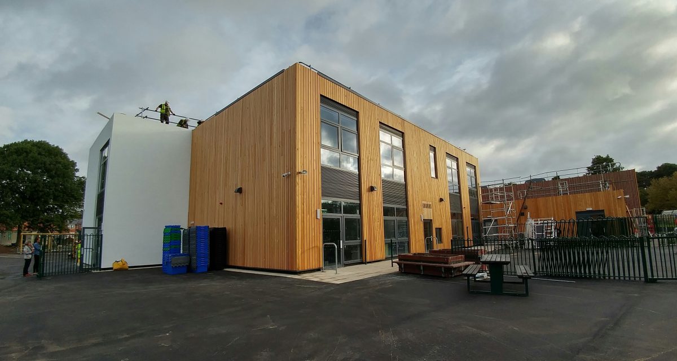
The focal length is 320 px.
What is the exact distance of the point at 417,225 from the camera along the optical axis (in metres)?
16.5

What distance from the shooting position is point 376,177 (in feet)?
46.9

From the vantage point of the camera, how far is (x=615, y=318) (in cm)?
468

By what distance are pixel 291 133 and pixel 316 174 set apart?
1.69 m

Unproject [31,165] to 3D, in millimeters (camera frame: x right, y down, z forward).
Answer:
(-29166, -1419, 29922)

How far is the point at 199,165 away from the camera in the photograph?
16188 millimetres

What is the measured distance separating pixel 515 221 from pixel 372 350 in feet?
88.7

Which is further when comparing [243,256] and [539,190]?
[539,190]

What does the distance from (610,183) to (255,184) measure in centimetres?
3626

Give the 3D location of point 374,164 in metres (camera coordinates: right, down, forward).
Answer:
(1.63, -0.71, 14.37)

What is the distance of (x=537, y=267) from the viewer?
1052 cm

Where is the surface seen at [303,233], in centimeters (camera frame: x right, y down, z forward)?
(-115, 177, 1047)

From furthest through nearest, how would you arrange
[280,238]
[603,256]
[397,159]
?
[397,159] > [280,238] > [603,256]

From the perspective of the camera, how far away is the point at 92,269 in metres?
13.4

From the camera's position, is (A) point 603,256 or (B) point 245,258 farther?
(B) point 245,258

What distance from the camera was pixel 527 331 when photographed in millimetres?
4227

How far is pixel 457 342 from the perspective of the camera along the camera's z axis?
12.7 ft

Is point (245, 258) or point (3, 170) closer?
point (245, 258)

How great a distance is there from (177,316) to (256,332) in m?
1.92

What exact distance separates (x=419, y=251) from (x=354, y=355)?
13316mm

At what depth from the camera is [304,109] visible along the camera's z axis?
11.3m

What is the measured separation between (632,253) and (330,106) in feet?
33.6

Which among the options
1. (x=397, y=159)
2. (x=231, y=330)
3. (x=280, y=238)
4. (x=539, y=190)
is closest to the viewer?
(x=231, y=330)
